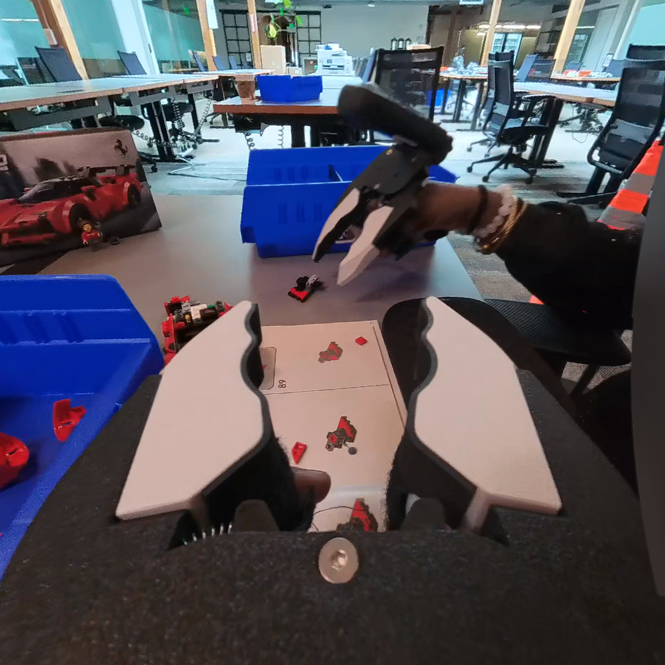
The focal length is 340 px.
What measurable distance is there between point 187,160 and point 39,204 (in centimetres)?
400.0

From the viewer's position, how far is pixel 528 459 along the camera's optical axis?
67 millimetres

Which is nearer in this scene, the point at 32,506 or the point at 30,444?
the point at 32,506

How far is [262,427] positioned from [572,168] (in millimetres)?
4643

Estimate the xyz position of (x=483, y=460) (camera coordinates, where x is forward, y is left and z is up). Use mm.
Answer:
(67, -30, -25)

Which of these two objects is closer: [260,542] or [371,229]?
[260,542]

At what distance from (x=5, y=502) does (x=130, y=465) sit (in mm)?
229

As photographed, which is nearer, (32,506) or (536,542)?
(536,542)

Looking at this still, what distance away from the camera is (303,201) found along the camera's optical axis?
0.43 meters

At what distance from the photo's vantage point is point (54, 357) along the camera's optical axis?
262mm

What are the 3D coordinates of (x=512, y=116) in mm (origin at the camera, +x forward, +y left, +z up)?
(2998, -1657, 1972)

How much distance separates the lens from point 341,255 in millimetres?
486

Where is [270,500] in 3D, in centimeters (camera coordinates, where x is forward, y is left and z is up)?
(18.8, 3.3, -9.1)

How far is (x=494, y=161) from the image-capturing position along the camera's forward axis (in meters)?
3.68

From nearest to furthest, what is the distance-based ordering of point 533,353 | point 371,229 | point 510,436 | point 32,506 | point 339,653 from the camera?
1. point 339,653
2. point 510,436
3. point 32,506
4. point 533,353
5. point 371,229

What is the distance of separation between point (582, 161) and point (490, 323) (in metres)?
4.69

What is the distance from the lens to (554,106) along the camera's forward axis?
292.0 cm

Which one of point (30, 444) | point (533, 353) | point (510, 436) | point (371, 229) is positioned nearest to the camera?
point (510, 436)

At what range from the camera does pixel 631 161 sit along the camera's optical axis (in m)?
2.01

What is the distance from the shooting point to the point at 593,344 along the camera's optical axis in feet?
1.28

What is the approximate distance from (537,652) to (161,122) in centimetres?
455.8

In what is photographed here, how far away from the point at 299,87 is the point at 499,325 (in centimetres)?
183.5

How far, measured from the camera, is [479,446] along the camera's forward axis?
7.0 centimetres
